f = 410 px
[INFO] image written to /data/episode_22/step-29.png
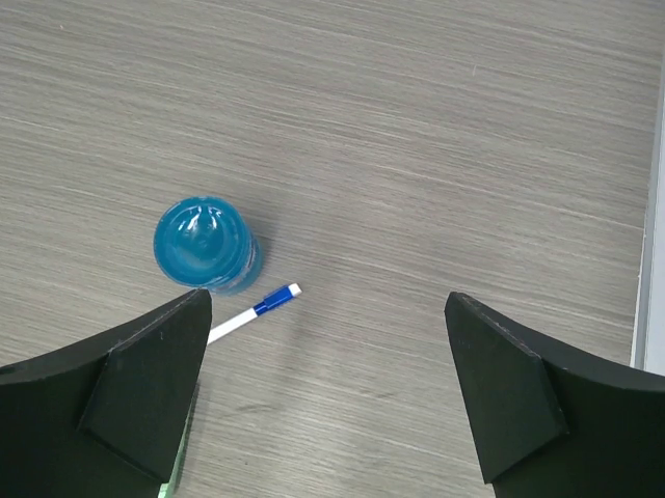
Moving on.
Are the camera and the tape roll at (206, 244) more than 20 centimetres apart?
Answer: yep
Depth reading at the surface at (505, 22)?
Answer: around 40.1 centimetres
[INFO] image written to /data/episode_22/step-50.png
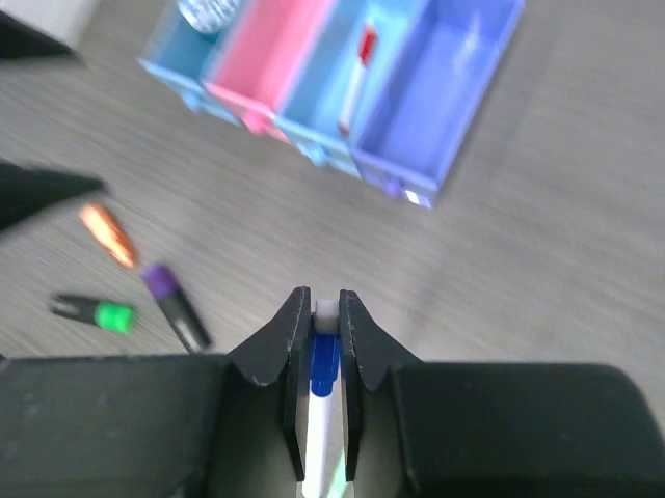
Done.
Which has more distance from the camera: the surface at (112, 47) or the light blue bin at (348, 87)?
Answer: the surface at (112, 47)
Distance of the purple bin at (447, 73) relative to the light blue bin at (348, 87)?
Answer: around 9.6 centimetres
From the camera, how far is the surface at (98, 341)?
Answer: around 44.9 centimetres
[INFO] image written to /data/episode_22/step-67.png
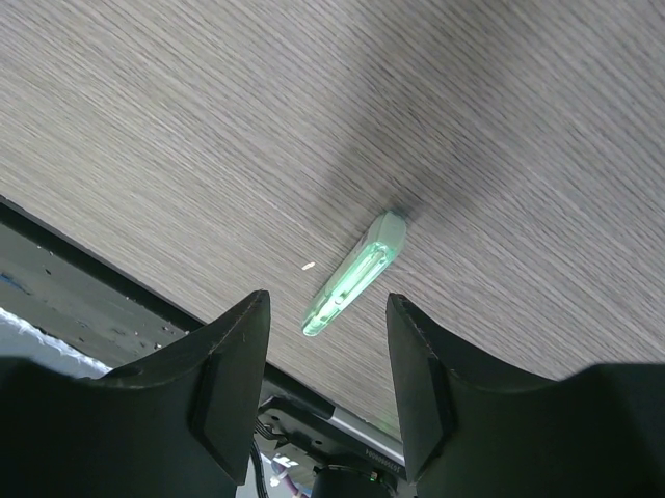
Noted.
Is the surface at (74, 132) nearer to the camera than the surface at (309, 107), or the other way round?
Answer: the surface at (309, 107)
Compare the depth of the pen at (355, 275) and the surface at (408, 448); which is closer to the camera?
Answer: the surface at (408, 448)
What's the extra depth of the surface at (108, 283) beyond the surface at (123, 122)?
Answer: around 8.8 centimetres
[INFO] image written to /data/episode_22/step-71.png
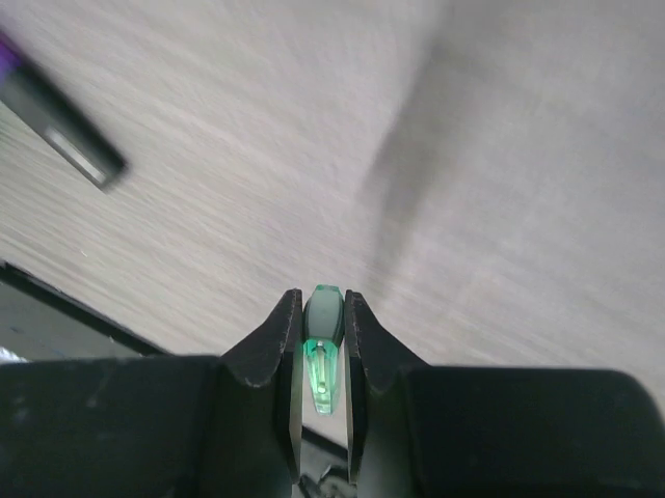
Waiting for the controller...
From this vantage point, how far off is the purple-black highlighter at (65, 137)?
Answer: around 21.9 centimetres
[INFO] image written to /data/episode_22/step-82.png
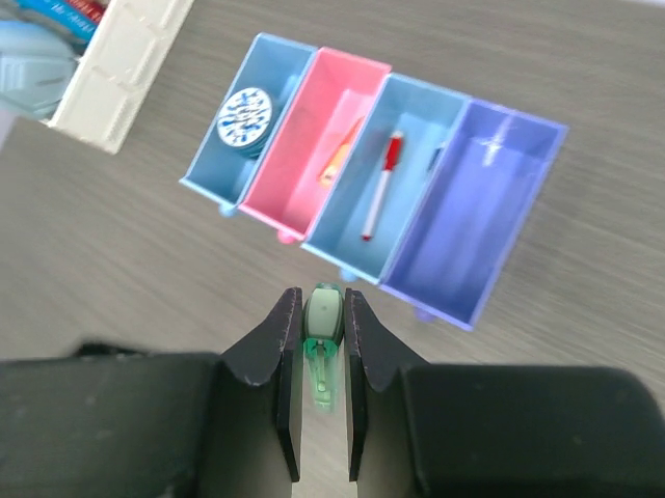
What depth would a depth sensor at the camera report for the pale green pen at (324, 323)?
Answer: around 13.3 centimetres
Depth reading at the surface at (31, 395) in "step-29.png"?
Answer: around 6.1 centimetres
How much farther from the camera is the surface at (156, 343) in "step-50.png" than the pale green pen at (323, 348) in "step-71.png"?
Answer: 30.1 centimetres
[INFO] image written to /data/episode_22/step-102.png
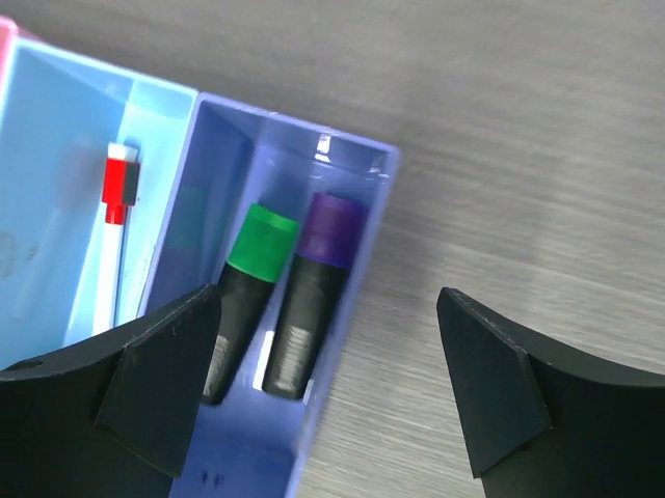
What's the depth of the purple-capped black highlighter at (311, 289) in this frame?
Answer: around 18.4 centimetres
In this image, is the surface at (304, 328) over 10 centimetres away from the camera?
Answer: yep
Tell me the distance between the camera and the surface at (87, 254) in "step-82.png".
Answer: around 52.7 centimetres
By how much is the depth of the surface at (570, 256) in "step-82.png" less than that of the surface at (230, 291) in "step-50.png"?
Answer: 7.5 centimetres
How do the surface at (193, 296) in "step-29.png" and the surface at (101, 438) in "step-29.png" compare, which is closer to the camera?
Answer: the surface at (101, 438) in "step-29.png"
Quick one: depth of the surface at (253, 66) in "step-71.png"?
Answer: around 18.3 centimetres
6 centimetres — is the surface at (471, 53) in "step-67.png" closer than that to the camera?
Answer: nope
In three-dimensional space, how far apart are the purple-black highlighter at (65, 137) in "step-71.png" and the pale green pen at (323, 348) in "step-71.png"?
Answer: around 19.2 centimetres
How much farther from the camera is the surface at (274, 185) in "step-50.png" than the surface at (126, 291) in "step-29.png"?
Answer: 8.1 centimetres
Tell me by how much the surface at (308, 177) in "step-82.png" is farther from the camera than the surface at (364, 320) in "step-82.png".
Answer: around 32.6 centimetres
